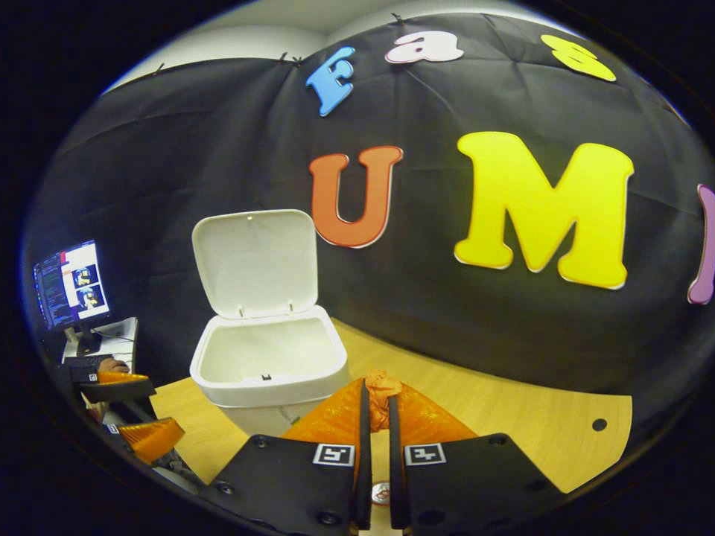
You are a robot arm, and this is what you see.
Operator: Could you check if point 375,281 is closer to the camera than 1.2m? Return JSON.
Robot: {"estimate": true}
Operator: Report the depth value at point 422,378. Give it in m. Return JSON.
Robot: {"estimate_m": 0.545}
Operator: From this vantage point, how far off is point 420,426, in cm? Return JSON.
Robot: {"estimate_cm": 7.2}
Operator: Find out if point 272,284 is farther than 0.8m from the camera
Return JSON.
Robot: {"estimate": false}
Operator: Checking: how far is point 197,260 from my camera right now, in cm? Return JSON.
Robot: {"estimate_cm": 33.0}
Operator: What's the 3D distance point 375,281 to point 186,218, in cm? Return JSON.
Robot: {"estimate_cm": 79.5}
